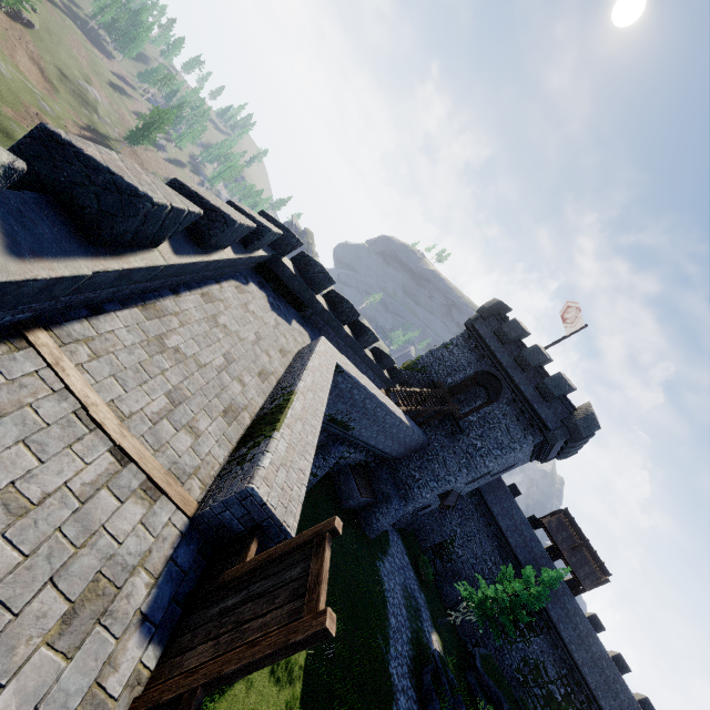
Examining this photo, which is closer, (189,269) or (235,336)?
(189,269)

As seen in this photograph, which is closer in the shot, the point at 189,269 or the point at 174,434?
the point at 174,434

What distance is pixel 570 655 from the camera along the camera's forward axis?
95.3 feet

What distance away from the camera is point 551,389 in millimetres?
23797

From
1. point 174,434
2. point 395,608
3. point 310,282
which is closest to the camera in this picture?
point 174,434

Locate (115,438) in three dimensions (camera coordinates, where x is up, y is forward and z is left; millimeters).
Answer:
(-993, 4207, 2833)

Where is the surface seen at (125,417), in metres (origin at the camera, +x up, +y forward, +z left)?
(-0.81, 4.59, 2.96)

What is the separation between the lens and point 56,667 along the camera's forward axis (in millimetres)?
2752

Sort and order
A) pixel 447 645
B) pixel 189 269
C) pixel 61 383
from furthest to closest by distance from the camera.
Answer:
pixel 447 645 → pixel 189 269 → pixel 61 383

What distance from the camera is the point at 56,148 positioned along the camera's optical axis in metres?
3.78

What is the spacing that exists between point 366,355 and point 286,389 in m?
12.9

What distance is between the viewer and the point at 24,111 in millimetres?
52969

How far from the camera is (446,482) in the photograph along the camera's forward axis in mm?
25031

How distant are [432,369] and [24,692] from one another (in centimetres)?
2749

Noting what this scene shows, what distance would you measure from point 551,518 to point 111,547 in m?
39.3

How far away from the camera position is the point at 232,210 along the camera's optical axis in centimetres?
744

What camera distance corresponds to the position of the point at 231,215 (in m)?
6.64

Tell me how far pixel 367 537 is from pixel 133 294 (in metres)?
23.4

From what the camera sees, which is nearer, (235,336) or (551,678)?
(235,336)

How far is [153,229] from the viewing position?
4.62 m

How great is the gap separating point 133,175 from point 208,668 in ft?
16.8

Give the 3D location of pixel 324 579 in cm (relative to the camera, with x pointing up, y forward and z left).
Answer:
(-198, 313, 27)

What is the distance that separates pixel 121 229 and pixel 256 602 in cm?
424
